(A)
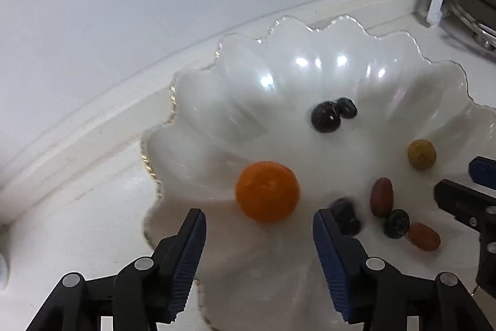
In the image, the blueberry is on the right.
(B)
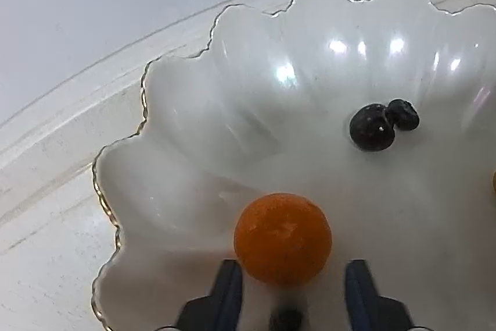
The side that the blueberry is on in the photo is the right.
